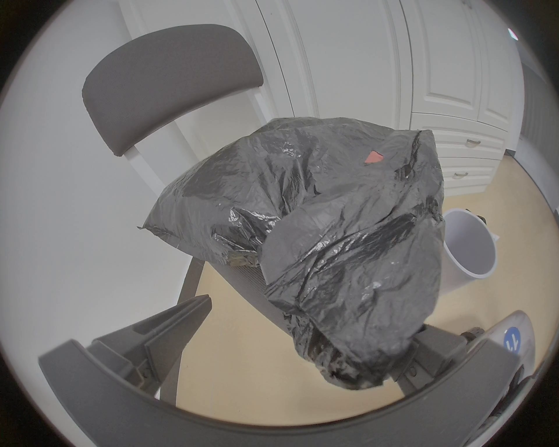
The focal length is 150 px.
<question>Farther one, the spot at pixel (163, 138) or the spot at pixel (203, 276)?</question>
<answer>the spot at pixel (203, 276)</answer>
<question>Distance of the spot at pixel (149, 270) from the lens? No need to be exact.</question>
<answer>46 cm</answer>
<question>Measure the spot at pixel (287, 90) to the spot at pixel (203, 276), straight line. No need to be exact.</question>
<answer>86 cm</answer>
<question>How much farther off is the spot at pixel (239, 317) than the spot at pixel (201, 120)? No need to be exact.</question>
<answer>12 cm</answer>
